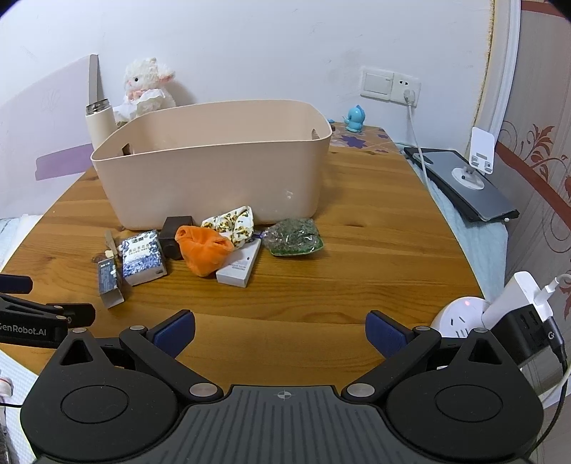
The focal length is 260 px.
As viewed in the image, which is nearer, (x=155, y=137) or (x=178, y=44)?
(x=155, y=137)

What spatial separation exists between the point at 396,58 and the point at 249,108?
18.83 inches

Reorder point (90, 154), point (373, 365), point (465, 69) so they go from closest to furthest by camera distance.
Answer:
point (373, 365) → point (465, 69) → point (90, 154)

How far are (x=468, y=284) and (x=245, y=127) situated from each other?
0.413 m

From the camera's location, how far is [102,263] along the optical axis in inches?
10.04

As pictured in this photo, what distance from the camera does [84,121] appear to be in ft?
1.890

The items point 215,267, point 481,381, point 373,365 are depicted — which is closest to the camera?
point 481,381

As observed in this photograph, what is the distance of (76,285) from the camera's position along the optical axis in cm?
25.8

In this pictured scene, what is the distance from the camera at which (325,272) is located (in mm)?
288

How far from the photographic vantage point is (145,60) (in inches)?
19.12

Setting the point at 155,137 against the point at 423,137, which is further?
the point at 423,137

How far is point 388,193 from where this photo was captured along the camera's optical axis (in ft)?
1.345

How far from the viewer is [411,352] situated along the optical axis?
73 mm

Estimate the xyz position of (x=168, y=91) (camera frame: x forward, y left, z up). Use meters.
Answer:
(0.625, 0.336, 0.466)

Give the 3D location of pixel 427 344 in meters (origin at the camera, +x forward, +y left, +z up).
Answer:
(0.076, -0.048, -0.031)

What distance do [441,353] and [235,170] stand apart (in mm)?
246

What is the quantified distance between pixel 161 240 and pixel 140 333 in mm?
214

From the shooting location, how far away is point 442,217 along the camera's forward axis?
372 millimetres

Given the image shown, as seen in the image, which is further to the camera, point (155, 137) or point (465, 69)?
point (465, 69)

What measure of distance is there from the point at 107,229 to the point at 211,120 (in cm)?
24.4

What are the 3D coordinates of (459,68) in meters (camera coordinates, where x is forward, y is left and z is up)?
(0.510, -0.509, 0.531)

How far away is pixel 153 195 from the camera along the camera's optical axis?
27.7 cm

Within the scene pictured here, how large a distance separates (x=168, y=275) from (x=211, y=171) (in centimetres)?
12.3
